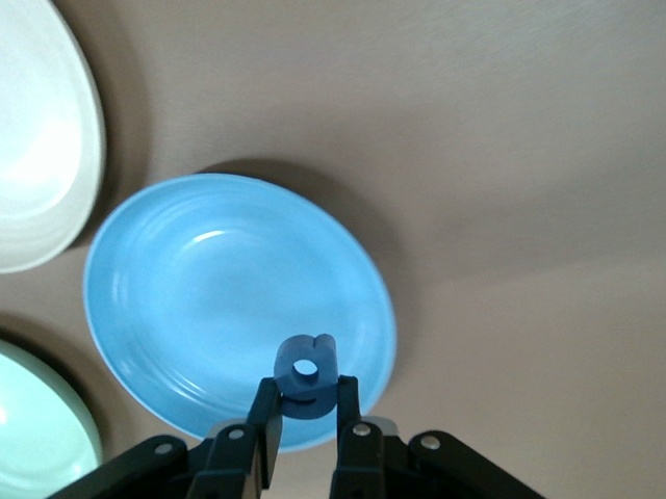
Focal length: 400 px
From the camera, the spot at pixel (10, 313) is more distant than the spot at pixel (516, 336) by 4.9 centimetres.
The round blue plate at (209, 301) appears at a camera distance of 26.5 centimetres.
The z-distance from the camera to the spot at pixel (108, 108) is 23.1 centimetres.
